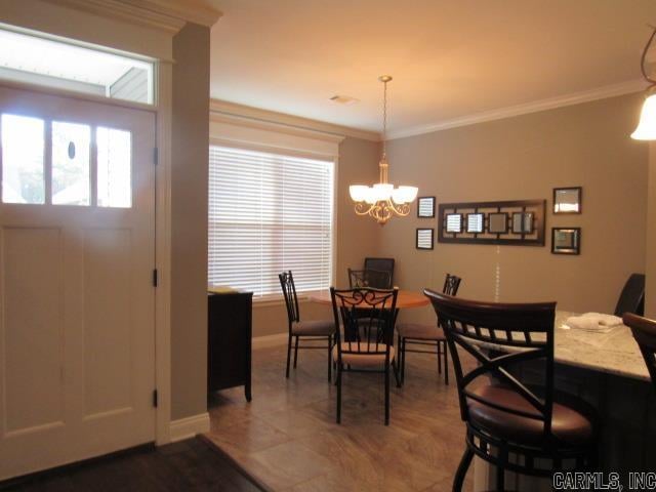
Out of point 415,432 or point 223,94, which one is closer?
point 415,432

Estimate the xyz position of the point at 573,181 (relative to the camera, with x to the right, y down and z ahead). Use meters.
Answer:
(2.30, -0.60, 4.18)

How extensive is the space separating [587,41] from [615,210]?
159 centimetres

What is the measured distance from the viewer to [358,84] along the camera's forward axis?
401 cm

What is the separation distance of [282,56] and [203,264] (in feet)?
5.67

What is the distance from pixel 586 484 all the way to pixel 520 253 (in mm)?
3237

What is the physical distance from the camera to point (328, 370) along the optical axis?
4.02 m

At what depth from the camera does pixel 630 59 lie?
10.9 feet

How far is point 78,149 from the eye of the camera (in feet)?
8.01

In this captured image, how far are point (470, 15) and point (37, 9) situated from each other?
94.0 inches

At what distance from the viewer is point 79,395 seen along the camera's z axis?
2465 mm

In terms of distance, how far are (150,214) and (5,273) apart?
30.2 inches

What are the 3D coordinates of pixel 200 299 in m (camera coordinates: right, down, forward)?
(-0.82, 0.35, 2.87)

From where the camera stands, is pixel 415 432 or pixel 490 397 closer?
pixel 490 397

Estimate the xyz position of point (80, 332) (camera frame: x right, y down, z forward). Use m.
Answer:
(-1.37, 0.48, 2.46)

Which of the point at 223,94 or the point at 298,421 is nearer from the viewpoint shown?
the point at 298,421

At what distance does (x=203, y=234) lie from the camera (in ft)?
9.41

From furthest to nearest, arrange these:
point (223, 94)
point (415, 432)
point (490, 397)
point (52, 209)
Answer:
point (223, 94)
point (415, 432)
point (52, 209)
point (490, 397)

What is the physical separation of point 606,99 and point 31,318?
15.2 feet

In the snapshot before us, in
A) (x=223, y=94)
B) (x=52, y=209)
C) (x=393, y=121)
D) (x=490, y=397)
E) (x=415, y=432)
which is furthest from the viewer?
(x=393, y=121)

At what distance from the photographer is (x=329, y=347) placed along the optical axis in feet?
13.2

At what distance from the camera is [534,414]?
4.72 ft

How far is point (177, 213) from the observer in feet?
9.04
